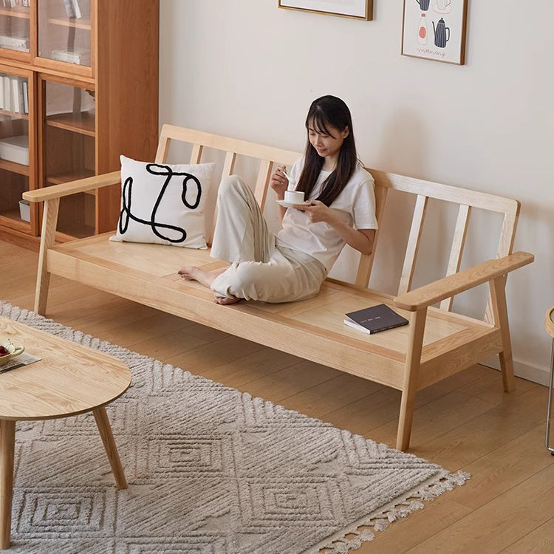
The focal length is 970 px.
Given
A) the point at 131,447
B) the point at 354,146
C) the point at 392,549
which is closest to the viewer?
the point at 392,549

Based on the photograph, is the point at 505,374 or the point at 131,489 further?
the point at 505,374

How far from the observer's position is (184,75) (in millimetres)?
4289

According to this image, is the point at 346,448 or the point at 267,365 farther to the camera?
the point at 267,365

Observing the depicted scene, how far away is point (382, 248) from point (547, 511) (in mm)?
1414

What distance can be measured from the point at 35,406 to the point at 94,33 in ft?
7.25

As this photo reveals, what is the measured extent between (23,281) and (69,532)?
6.68 ft

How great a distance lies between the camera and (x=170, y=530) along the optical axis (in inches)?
96.0

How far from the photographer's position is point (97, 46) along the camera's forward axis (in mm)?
4082

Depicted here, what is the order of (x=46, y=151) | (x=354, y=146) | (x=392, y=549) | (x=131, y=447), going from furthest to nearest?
(x=46, y=151), (x=354, y=146), (x=131, y=447), (x=392, y=549)

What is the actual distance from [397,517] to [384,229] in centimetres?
145

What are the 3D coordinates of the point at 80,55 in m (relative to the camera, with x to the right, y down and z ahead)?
(-0.86, -0.97, 4.22)

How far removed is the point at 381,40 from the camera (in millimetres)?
3570

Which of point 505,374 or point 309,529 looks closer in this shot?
point 309,529

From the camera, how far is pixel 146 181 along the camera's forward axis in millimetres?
3869

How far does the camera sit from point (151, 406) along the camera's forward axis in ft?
10.2

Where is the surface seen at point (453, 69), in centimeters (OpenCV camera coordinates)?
(62, -73, 341)

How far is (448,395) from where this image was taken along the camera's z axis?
131 inches

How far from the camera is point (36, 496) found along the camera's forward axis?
2.57 meters

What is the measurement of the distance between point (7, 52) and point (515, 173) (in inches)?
97.6

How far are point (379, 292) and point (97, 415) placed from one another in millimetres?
1334

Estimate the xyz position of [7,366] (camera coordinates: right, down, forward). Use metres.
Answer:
(-0.71, 0.23, 2.55)

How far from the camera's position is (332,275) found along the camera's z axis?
3.99 meters
